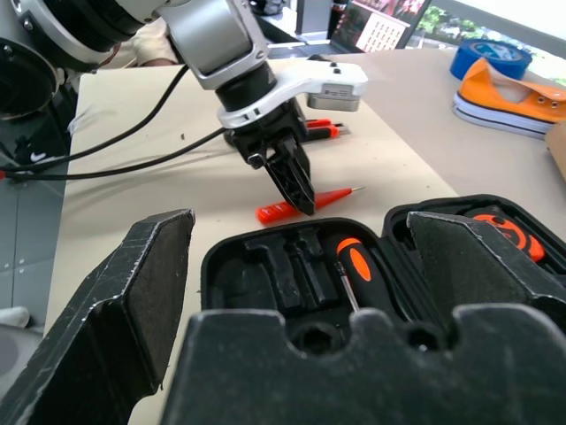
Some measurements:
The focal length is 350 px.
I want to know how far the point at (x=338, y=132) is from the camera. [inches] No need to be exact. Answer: Its depth is about 17 inches.
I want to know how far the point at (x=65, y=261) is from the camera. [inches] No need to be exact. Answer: Its depth is about 11 inches.
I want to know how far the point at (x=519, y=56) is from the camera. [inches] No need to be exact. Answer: Its depth is about 22 inches.
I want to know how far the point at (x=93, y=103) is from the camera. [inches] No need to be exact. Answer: Its depth is about 17 inches.
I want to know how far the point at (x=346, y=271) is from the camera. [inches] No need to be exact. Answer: Its depth is about 10 inches.
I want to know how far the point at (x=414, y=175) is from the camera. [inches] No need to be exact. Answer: Its depth is about 15 inches.
